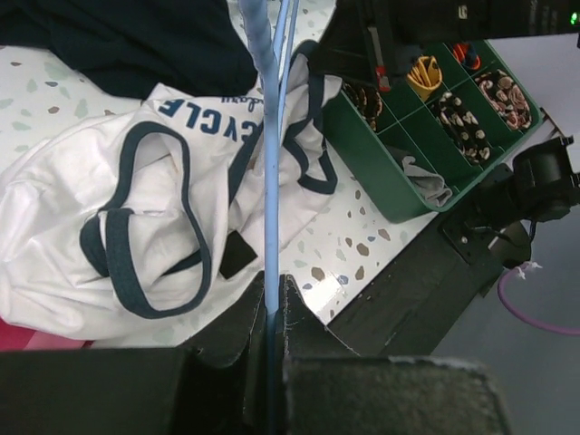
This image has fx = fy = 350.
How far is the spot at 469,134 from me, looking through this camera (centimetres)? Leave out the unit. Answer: 49.3
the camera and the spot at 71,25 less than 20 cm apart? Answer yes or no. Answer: no
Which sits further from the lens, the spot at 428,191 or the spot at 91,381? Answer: spot at 428,191
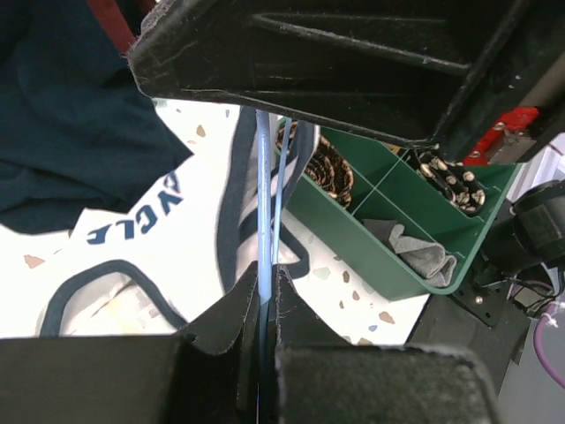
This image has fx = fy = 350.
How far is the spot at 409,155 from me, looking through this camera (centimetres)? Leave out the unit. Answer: 40.3
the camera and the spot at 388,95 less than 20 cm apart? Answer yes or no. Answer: yes
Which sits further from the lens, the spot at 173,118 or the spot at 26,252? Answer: spot at 173,118
